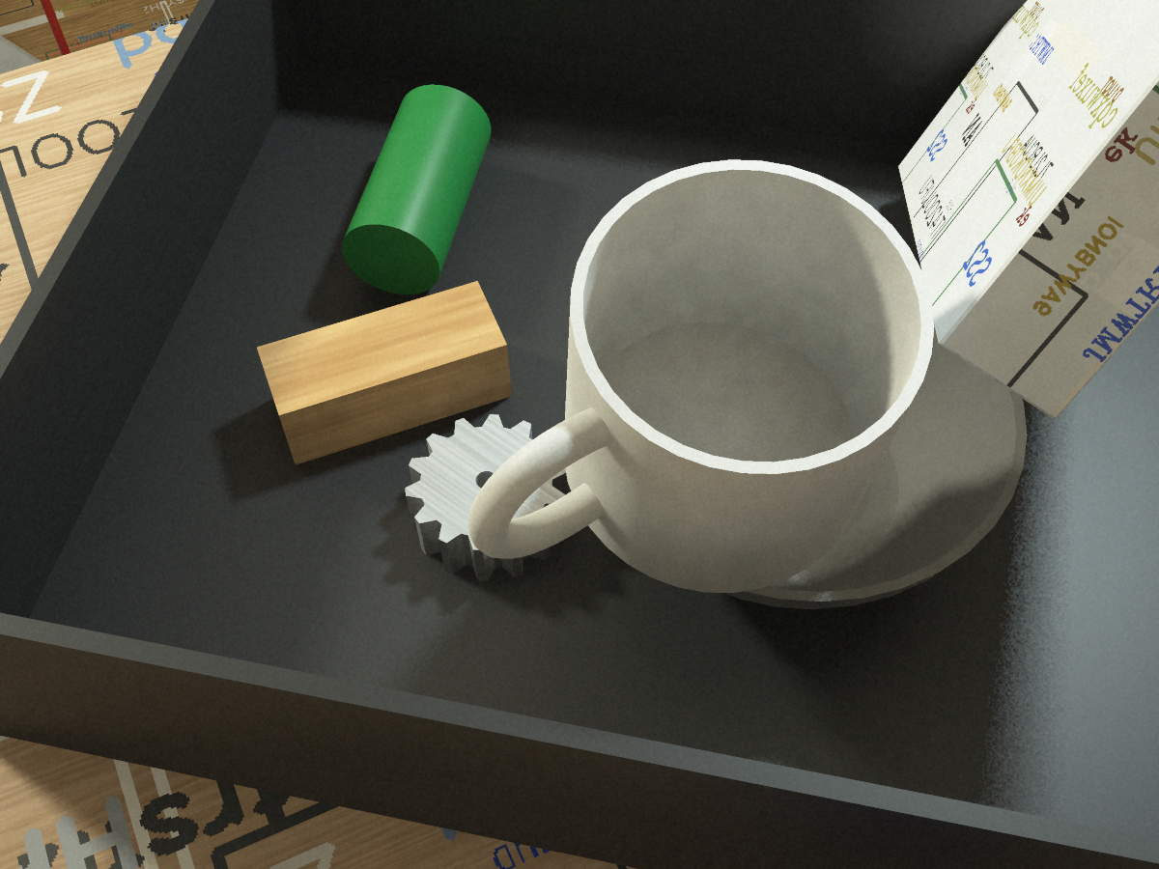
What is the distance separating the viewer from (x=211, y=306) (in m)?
0.51

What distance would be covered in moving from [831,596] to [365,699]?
0.13 metres

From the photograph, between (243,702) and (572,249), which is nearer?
(243,702)

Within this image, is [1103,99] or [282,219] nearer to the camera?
[1103,99]

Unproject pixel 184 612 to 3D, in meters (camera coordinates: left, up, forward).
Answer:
(0.121, -0.055, 0.439)

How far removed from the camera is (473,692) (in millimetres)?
421

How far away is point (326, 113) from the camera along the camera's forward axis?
1.861ft

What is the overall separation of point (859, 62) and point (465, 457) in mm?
212

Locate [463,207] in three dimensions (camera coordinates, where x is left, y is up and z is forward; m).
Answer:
(0.042, 0.081, 0.514)

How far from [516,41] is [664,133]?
0.07m

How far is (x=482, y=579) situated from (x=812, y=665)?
0.339 ft

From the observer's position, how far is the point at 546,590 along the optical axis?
44.1 centimetres

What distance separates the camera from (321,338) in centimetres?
46.5

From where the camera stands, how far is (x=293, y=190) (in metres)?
0.54

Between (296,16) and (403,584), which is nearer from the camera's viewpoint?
(403,584)

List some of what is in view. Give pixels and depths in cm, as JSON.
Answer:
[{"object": "mug", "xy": [723, 366], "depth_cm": 41.5}, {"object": "cylinder", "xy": [417, 190], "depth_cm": 49.4}]

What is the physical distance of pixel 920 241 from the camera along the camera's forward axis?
1.419 ft

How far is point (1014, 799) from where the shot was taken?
399 millimetres
